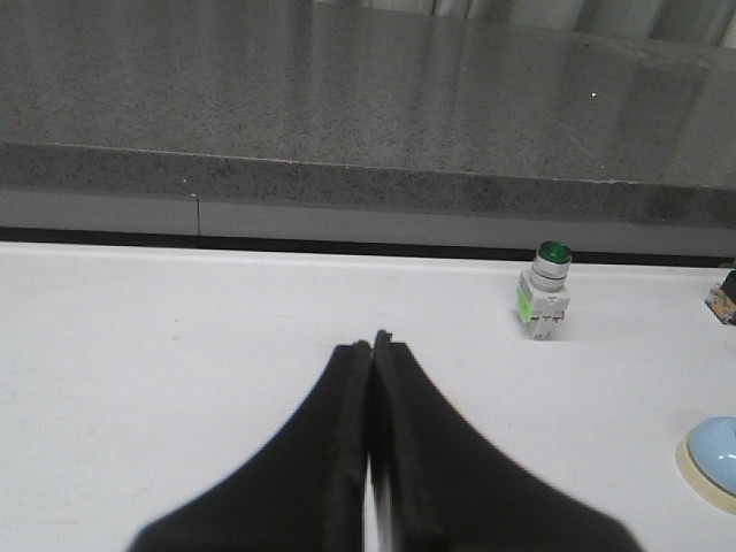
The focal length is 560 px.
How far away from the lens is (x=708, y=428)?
1.235 feet

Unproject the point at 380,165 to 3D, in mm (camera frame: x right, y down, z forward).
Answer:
(10, -74, 488)

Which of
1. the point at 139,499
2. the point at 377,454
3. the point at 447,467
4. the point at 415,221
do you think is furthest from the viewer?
the point at 415,221

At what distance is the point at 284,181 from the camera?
483 mm

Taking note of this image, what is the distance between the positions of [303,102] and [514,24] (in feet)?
2.02

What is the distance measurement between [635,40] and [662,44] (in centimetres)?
5.1

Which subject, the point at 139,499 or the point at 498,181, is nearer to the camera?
the point at 139,499

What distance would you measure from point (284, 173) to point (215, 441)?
0.733 ft

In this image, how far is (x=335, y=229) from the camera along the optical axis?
53.5 centimetres

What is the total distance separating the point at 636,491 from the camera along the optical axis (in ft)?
1.18

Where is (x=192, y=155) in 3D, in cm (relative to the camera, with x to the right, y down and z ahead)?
(-14.4, -7.7, 46.3)

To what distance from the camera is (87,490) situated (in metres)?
0.32

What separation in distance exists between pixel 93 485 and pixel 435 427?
313 mm

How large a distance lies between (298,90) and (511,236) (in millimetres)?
280

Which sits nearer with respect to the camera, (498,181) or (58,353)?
(58,353)

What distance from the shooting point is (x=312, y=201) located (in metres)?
0.50

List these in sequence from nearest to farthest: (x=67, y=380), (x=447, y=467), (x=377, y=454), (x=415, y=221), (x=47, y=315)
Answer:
(x=447, y=467) → (x=377, y=454) → (x=67, y=380) → (x=47, y=315) → (x=415, y=221)

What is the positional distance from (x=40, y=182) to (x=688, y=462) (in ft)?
1.72

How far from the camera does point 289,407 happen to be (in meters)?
0.38

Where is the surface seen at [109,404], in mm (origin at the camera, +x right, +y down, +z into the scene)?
(-168, 100, 369)

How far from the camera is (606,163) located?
1.786 feet

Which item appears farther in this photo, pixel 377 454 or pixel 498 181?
pixel 498 181

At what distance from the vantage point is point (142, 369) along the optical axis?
396mm
